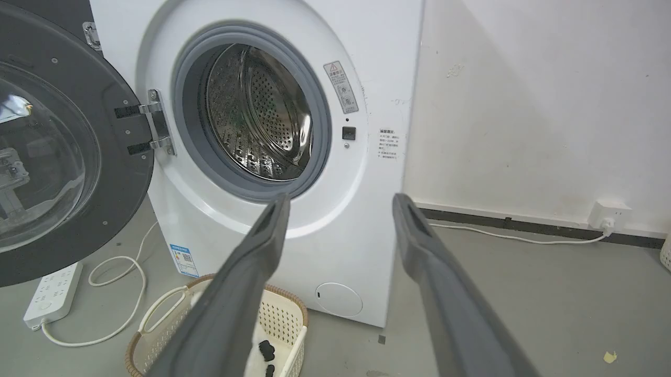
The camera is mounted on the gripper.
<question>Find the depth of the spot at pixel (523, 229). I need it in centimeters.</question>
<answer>About 94.0 cm.</answer>
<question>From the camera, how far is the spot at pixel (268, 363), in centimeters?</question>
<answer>About 50.9 cm.</answer>
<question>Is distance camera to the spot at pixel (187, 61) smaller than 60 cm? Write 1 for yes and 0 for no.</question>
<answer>1</answer>
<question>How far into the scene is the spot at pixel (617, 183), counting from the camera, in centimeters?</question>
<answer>About 78.5 cm.</answer>
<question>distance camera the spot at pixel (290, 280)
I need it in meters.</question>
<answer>About 0.615 m.</answer>
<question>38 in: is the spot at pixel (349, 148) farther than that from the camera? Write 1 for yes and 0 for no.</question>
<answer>0</answer>
